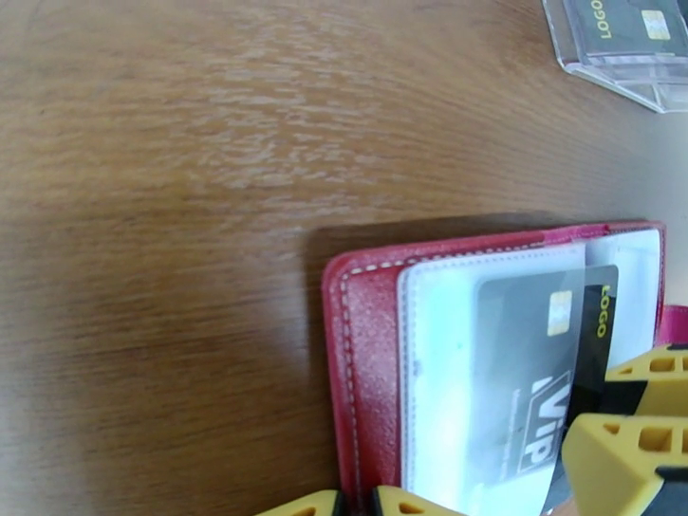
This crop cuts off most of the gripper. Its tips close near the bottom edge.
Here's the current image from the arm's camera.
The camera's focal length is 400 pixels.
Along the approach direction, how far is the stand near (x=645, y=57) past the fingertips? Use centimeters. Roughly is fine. about 5 cm
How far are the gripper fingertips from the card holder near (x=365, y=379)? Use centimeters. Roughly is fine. about 3 cm
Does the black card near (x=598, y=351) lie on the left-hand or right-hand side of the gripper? right
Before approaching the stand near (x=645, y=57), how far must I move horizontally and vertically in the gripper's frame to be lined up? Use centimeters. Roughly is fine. 9 cm to the right, 11 cm up
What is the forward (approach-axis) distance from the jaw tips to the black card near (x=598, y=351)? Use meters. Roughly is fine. about 0.03 m
